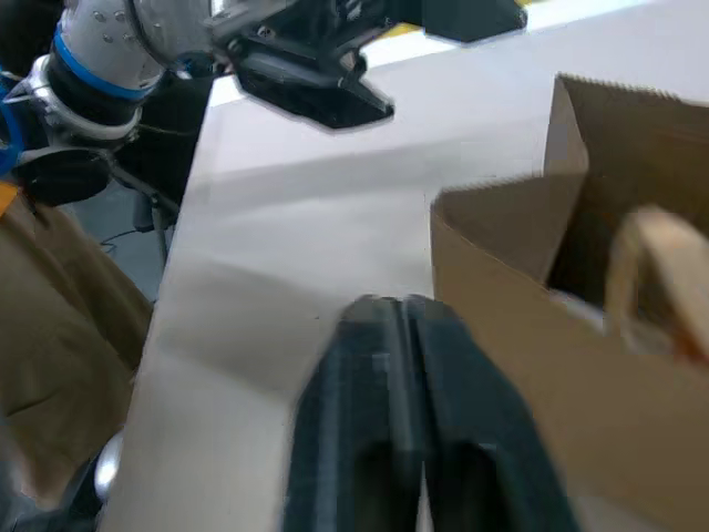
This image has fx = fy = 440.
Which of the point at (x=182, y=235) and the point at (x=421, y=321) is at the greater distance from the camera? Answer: point at (x=182, y=235)
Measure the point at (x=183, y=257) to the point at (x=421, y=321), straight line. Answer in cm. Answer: 32.6
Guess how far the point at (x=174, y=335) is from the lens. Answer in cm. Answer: 30.0
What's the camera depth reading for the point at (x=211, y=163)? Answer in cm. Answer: 46.1
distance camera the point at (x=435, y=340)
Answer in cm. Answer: 6.9
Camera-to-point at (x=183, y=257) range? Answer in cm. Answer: 36.3
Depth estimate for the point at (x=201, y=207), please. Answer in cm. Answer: 41.2
